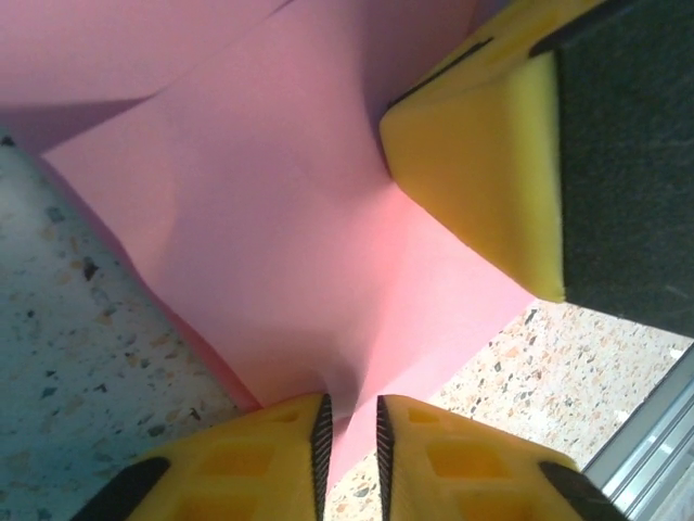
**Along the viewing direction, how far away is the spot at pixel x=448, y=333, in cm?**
10.8 centimetres

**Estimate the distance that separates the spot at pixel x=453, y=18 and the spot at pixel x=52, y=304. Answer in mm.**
88 millimetres

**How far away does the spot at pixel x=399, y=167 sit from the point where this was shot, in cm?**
7.8 centimetres

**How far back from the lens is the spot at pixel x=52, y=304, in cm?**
6.2 centimetres

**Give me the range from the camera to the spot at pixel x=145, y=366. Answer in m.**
0.071 metres

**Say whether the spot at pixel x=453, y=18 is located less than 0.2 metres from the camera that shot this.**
yes

